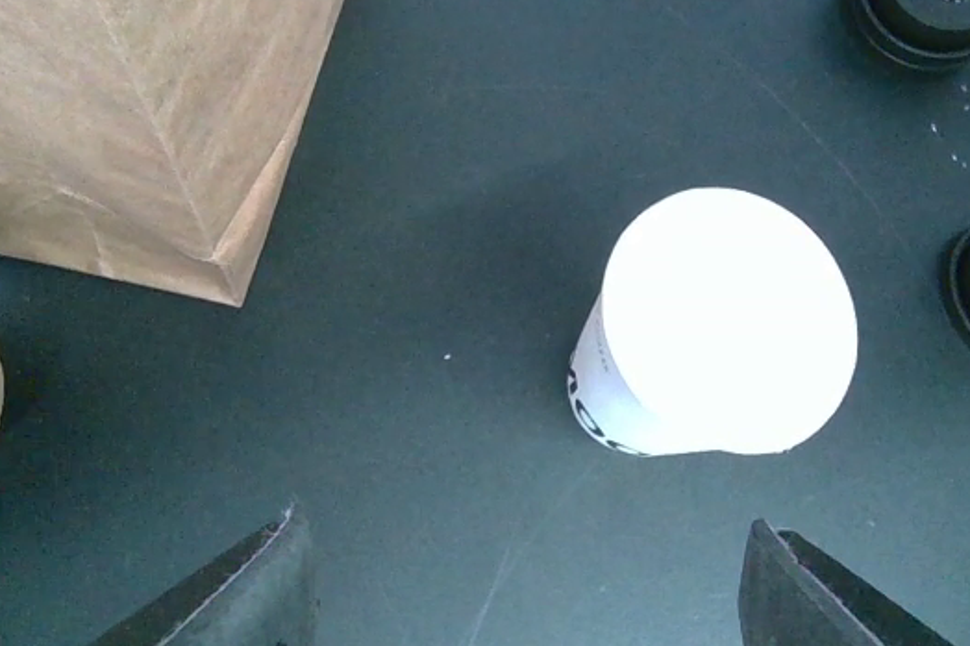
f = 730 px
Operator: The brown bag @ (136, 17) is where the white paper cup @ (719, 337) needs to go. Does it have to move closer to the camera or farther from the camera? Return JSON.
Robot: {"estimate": "closer"}
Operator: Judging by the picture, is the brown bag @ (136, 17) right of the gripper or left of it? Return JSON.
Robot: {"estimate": "left"}
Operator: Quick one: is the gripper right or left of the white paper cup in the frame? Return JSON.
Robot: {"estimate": "left"}
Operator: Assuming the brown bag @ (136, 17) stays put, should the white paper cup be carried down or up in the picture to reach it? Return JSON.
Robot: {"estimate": "up"}
